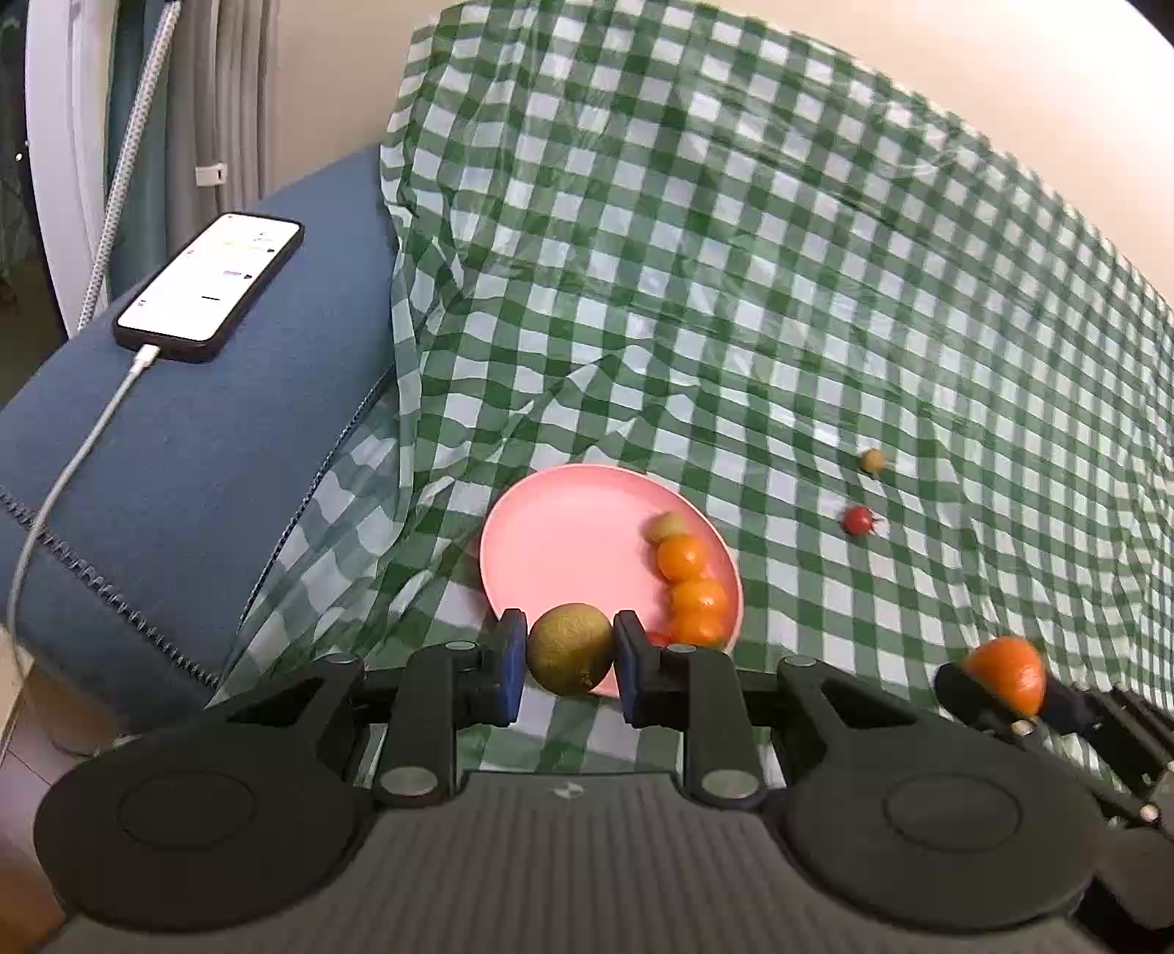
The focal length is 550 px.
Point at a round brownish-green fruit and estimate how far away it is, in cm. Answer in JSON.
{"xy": [571, 648], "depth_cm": 12.6}
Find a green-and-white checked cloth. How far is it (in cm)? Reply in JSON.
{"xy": [734, 294], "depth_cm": 59.8}
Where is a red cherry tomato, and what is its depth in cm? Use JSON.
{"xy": [857, 519], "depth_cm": 49.3}
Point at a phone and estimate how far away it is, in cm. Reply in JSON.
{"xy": [210, 287], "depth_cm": 25.9}
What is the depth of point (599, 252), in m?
0.58
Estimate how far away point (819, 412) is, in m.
0.60
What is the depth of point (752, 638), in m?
0.39
